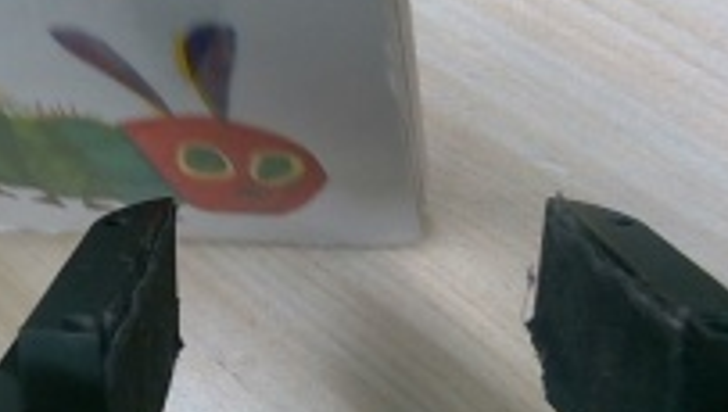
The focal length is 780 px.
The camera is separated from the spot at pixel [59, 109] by 9.2 cm.
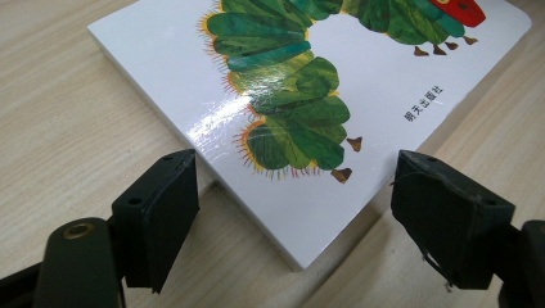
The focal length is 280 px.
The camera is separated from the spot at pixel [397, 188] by 9.0 cm.
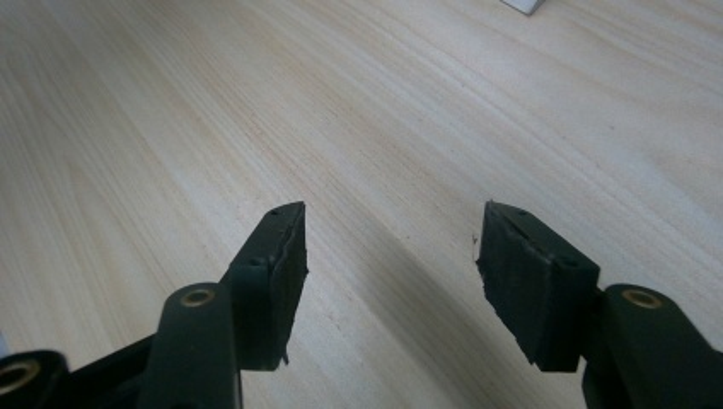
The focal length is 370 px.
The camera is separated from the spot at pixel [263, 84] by 17.3 cm.
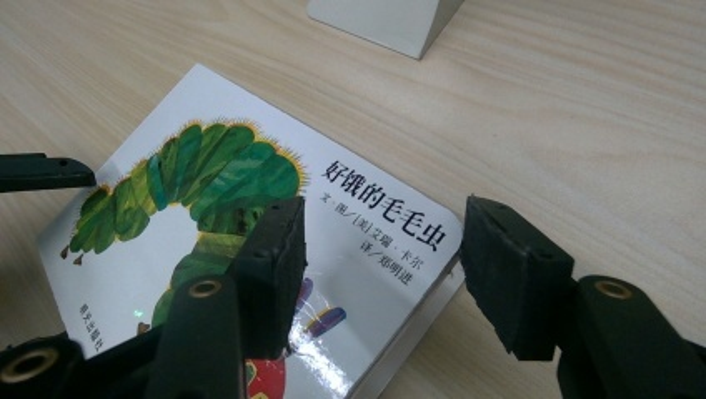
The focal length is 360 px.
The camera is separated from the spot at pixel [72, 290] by 18.4 cm.
